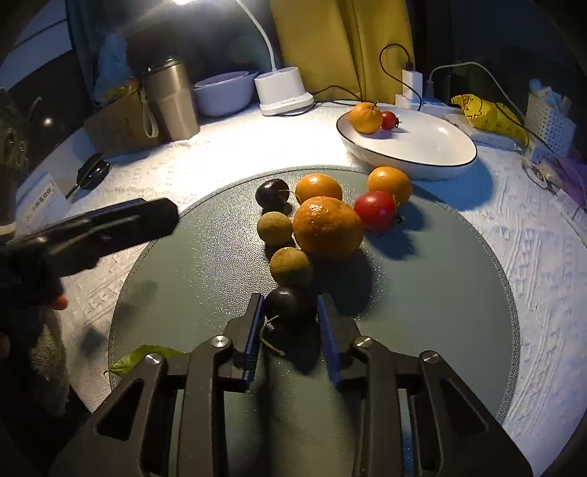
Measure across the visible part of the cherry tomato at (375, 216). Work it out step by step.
Actual size: about 2.9 cm
Endpoints: (375, 190), (375, 231)
Size in pixels = 231 - 190 = 41 px
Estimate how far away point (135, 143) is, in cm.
36.1
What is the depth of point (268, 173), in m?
0.237
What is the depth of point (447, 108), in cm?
28.8
